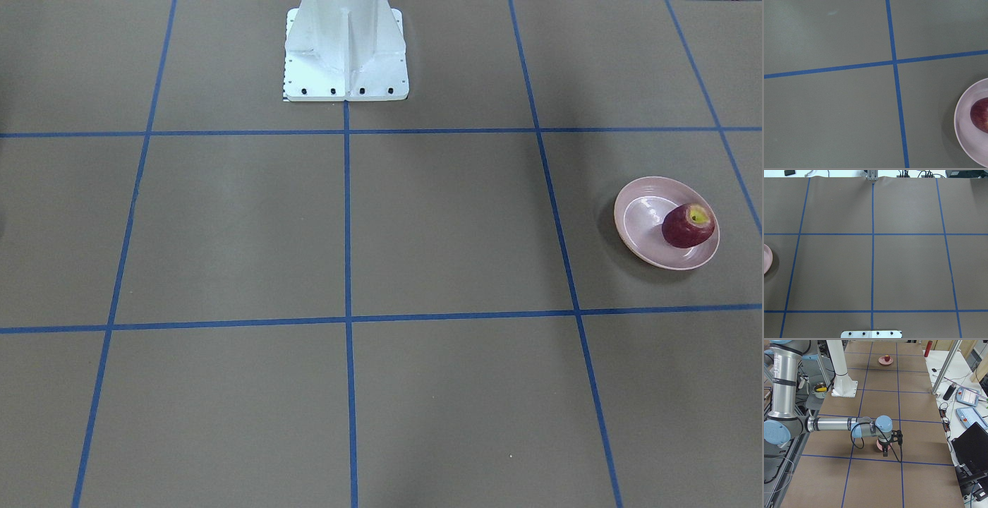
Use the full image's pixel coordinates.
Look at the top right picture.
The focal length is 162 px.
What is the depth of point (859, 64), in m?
0.393
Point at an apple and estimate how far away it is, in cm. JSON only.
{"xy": [980, 114], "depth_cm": 33.0}
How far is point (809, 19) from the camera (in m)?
0.406
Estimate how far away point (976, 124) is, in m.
0.337
